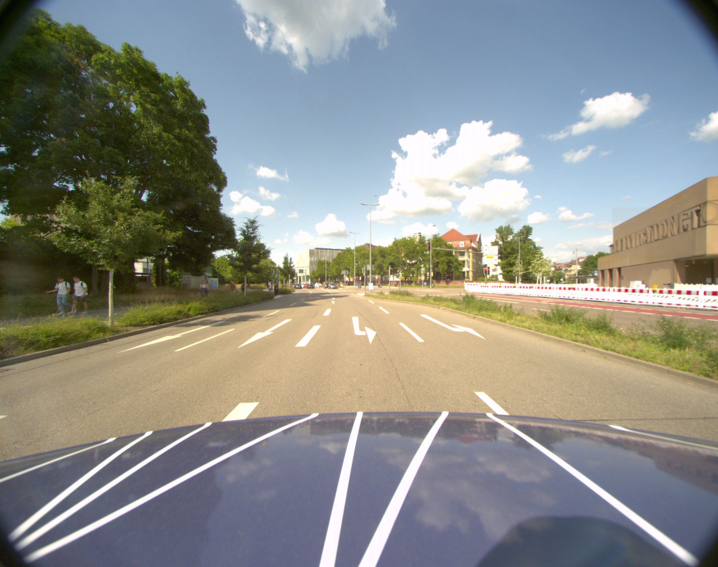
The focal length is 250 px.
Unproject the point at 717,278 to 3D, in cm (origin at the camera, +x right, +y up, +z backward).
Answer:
(2450, 56, -1729)

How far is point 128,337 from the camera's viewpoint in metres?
8.22

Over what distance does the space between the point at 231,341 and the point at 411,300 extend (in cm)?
1443

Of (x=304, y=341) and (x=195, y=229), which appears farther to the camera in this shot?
(x=195, y=229)

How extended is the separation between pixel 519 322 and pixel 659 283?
20.8 meters

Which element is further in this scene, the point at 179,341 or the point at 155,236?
the point at 155,236

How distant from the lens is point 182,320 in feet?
37.2

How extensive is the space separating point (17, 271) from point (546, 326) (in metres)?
36.4

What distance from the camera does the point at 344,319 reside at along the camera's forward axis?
11366 millimetres

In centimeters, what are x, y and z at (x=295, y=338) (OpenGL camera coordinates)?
(-203, -161, -784)

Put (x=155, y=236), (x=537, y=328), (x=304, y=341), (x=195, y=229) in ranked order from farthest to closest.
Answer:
(x=195, y=229), (x=155, y=236), (x=537, y=328), (x=304, y=341)

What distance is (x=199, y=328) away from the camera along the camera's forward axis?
10.2 metres

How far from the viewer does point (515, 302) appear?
1869 centimetres

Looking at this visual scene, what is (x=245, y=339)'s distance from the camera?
26.3ft

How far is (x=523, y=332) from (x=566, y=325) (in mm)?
1950

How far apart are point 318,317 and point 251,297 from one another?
10744 millimetres

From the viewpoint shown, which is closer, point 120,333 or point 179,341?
point 179,341

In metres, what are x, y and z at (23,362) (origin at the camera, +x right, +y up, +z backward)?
(-7.55, -1.71, -5.66)

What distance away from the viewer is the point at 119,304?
16213mm

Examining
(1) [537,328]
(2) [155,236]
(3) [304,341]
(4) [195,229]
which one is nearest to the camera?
(3) [304,341]

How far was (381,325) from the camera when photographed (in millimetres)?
9814

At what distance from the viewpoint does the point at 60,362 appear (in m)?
6.00

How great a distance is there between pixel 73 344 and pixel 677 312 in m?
24.0
